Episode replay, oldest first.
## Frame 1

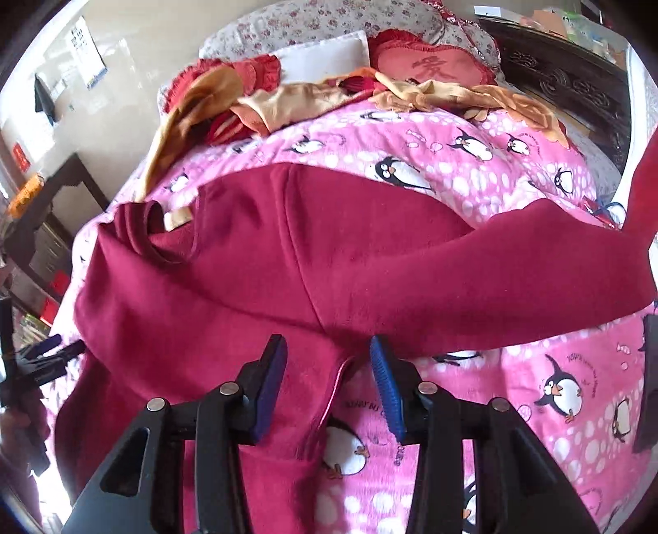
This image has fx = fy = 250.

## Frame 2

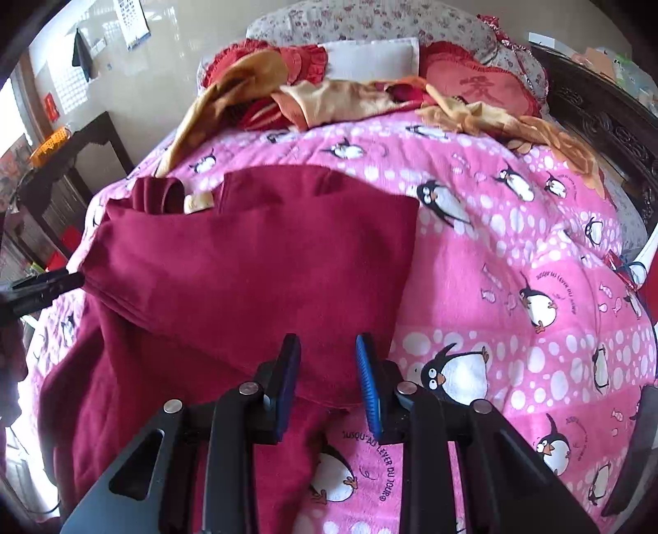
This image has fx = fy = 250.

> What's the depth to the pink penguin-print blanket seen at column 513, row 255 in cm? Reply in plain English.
It's roughly 19.5 cm from the lens.
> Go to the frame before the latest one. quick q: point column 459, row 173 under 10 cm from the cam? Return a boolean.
False
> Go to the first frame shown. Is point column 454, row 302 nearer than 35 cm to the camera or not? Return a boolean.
True
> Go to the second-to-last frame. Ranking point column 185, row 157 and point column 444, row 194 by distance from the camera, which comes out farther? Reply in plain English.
Point column 185, row 157 is the more distant one.
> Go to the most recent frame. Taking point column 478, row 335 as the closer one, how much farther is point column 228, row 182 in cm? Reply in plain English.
By about 6.8 cm.
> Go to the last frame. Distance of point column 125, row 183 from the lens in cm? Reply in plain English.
34.0 cm or so.
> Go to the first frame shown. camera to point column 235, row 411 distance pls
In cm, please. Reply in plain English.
Maybe 6.8 cm.
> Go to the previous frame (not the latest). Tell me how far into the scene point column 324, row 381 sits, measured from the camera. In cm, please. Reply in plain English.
About 15.0 cm from the camera.
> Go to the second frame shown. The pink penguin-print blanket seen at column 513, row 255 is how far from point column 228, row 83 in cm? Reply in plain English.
Estimated: 42.8 cm.
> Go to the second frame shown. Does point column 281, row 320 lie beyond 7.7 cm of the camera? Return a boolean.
True
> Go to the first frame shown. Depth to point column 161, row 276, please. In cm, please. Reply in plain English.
21.4 cm, roughly.
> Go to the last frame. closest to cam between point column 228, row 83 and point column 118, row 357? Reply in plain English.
Point column 118, row 357 is nearer.
